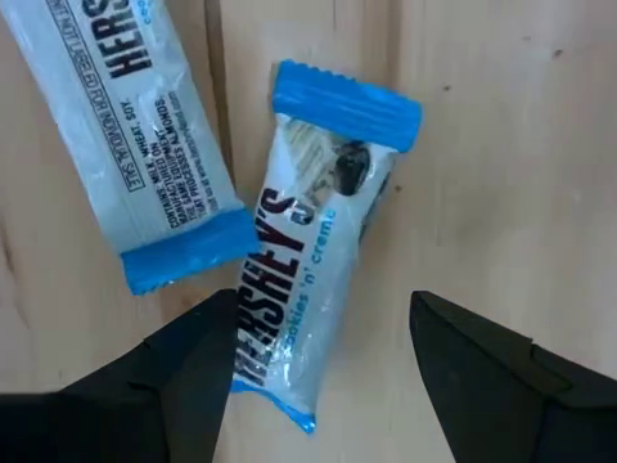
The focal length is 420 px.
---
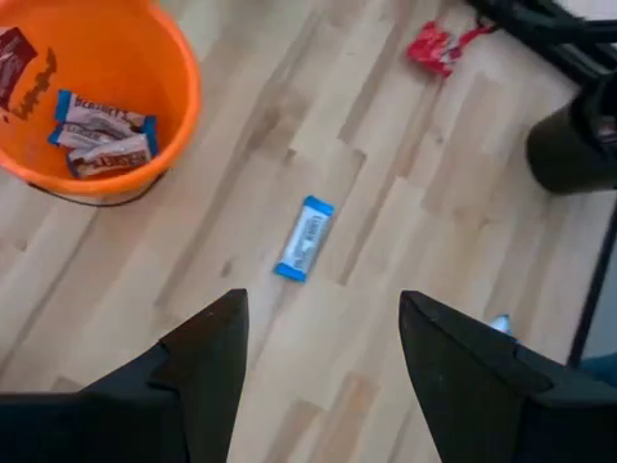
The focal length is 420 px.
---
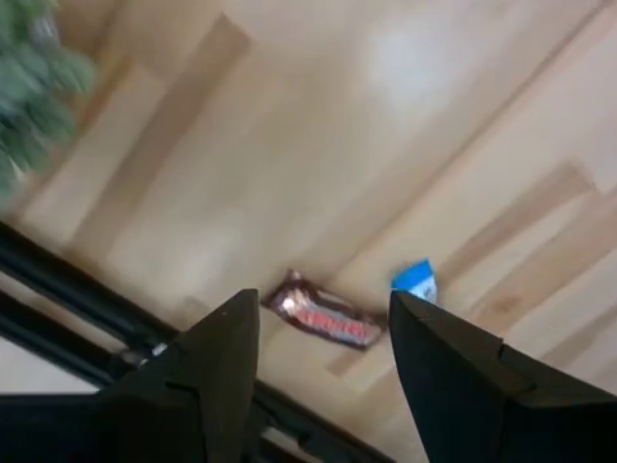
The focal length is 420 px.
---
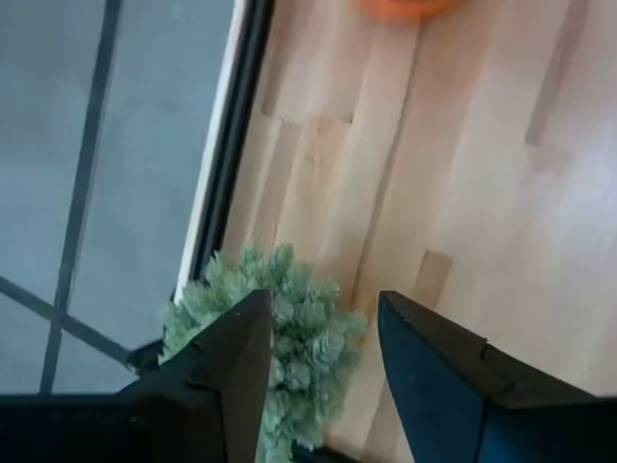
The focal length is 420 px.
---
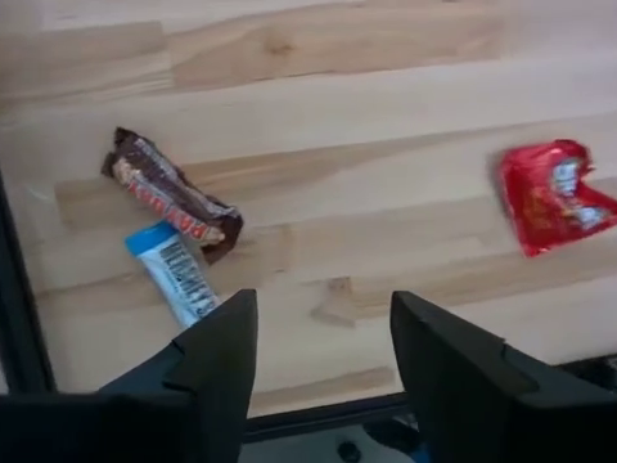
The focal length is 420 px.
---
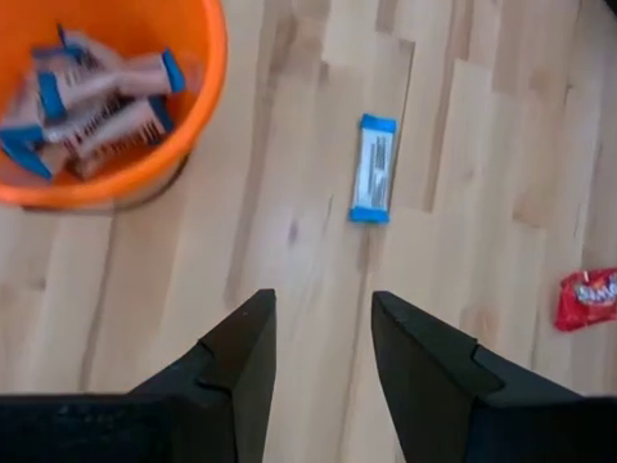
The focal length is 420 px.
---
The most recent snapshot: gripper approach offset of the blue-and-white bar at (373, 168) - 0.27 m.
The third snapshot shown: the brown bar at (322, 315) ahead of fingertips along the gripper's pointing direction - 0.16 m.
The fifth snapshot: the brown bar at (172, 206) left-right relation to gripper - Left.
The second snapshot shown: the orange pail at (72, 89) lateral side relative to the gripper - Left.
